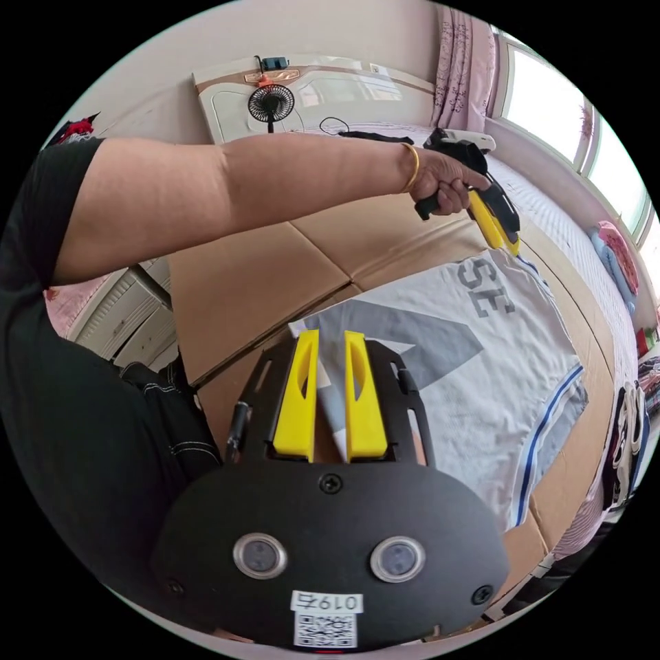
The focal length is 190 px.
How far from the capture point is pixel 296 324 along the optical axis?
29.0 cm

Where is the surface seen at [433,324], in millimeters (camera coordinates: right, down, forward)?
(159, -15, 271)

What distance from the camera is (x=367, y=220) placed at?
420 mm

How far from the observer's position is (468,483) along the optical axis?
0.17m

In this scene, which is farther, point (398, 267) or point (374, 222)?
point (374, 222)

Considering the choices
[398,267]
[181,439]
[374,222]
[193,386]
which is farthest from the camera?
[374,222]

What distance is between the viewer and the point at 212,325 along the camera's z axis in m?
0.31

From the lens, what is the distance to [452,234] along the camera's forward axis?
0.40 meters

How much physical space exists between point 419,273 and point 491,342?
17.1 centimetres

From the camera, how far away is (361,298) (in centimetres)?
29.9

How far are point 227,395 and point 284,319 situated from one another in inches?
5.88

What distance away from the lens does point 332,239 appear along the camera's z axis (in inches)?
15.21

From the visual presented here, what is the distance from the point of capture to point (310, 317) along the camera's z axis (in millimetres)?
295

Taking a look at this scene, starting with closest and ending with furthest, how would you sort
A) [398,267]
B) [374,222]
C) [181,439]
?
[181,439], [398,267], [374,222]

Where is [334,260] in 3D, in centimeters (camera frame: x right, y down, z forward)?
(0.8, -14.3, 35.5)

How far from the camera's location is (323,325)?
28.4 centimetres

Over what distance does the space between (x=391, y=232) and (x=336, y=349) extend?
31.4 cm

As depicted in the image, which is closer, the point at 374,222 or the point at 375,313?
the point at 375,313

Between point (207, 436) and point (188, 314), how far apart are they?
236 mm

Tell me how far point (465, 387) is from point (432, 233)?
0.37 m

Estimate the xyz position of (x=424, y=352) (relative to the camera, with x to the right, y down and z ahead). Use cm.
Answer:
(13.4, 2.5, 25.4)

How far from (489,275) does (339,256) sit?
1.029 ft

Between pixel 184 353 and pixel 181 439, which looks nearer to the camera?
pixel 181 439
